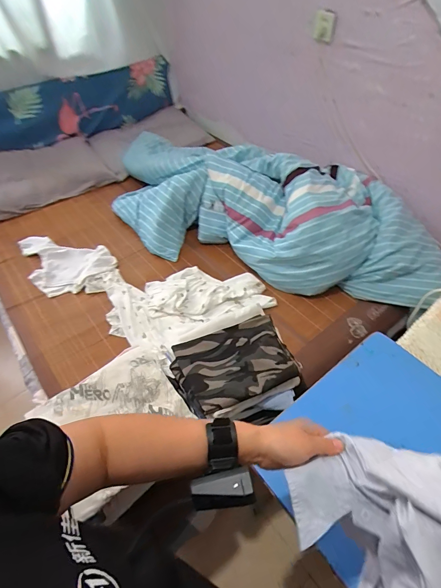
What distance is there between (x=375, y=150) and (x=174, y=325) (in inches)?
47.65

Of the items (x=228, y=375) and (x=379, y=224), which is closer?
(x=228, y=375)

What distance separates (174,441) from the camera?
36.4 cm

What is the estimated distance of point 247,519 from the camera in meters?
1.13

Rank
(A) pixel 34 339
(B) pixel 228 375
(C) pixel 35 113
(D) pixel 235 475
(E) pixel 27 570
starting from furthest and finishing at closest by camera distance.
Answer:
(C) pixel 35 113 → (A) pixel 34 339 → (B) pixel 228 375 → (D) pixel 235 475 → (E) pixel 27 570

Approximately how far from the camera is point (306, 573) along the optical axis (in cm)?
103.0

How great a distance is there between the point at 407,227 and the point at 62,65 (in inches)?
78.63

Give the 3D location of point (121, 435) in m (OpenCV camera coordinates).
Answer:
(-0.112, 0.160, 0.361)

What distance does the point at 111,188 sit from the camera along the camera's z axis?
1919 millimetres

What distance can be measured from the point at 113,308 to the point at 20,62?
4.793 feet

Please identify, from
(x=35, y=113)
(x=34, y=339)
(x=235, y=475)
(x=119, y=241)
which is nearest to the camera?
(x=235, y=475)

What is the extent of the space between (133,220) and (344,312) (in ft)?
3.32

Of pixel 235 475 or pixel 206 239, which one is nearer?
pixel 235 475

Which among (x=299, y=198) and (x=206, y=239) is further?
(x=206, y=239)

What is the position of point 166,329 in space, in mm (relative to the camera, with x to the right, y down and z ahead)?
(-196, 130, 1165)

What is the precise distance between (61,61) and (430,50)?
71.94 inches

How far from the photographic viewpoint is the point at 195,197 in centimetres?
145.6

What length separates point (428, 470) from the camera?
1.171 feet

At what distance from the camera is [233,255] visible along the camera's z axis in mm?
1434

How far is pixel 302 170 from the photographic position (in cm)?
126.4

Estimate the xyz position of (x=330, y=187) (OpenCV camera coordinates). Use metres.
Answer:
(0.431, -0.413, 1.242)

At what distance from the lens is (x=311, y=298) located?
4.034 ft

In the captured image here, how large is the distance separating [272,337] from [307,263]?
1.562 ft
